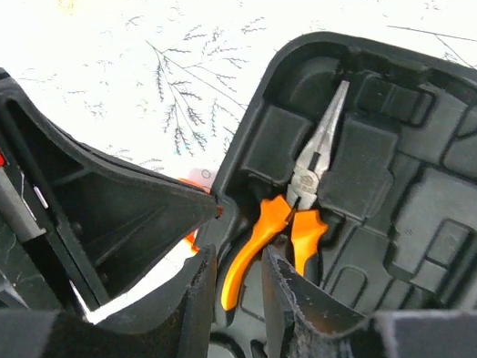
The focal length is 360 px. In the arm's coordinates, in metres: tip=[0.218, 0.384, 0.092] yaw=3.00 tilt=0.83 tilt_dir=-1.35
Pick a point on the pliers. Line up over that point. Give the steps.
Pliers: at (278, 210)
Spot straight below the gripper: (277, 230)
Error right in the image: about -0.001 m
Error up in the image: about 0.012 m
Image right, in the arm's axes = (cos(yaw), sin(yaw)) = (cos(3.00), sin(3.00)) = (-0.990, 0.141)
Image up, in the arm's axes = (-sin(yaw), cos(yaw)) = (-0.141, -0.990)
Move = error right * image right + error up * image up = -0.001 * (-0.990, 0.141) + 0.012 * (-0.141, -0.990) = (-0.001, -0.012) m
Target = tip + move = (0.218, 0.384) + (-0.001, -0.012) = (0.217, 0.372) m
Length of the move = sqrt((-0.001)^2 + (-0.012)^2) = 0.012 m
Lined up before the move (within 0.02 m)? 0.012 < 0.02, so yes
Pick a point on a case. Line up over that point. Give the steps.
Case: at (423, 188)
Spot straight below the gripper: (277, 230)
Error right in the image: about 0.075 m
Error up in the image: about 0.027 m
Image right, in the arm's axes = (cos(yaw), sin(yaw)) = (cos(3.00), sin(3.00)) = (-0.990, 0.141)
Image up, in the arm's axes = (-sin(yaw), cos(yaw)) = (-0.141, -0.990)
Move = error right * image right + error up * image up = 0.075 * (-0.990, 0.141) + 0.027 * (-0.141, -0.990) = (-0.078, -0.016) m
Target = tip + move = (0.218, 0.384) + (-0.078, -0.016) = (0.140, 0.368) m
Length of the move = sqrt((-0.078)^2 + (-0.016)^2) = 0.080 m
Lined up before the move (within 0.02 m)? 0.080 >= 0.02, so no
